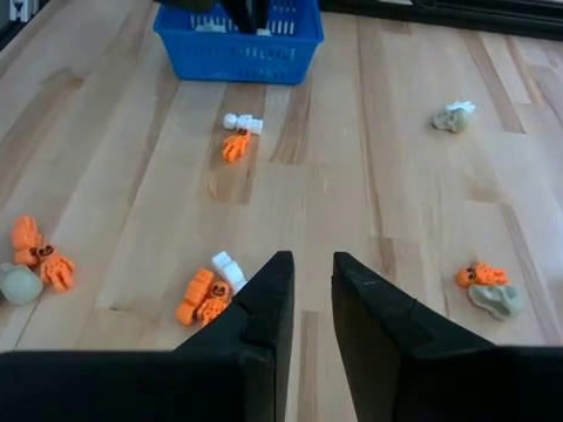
Distance from camera to the orange-and-white trinket at <209, 291>: does it exceed 20 inches? Write 1 for yes and 0 for no.
Answer: 0
Distance from camera to the point at <135, 304>: does it exceed 20 inches? Write 1 for yes and 0 for no.
Answer: 0
Distance from camera to the point at <201, 287>: does it exceed 20 inches? Write 1 for yes and 0 for no.
Answer: 0
Distance from camera to the point at <208, 28>: does it exceed 8 inches? Write 1 for yes and 0 for no.
Answer: 1
Distance from camera to the point at <544, 52>: does it exceed 40 inches? Write 1 for yes and 0 for no.
Answer: 0
Distance from camera to the point at <506, 339>: does it exceed 6.7 inches? Write 1 for yes and 0 for no.
Answer: 1
Is the point at <194, 242> out past 20 inches from the camera? Write 1 for yes and 0 for no.
Answer: 0
I'd like the distance from the camera to the point at <231, 129>. Roughly is fine.
Answer: 14 inches
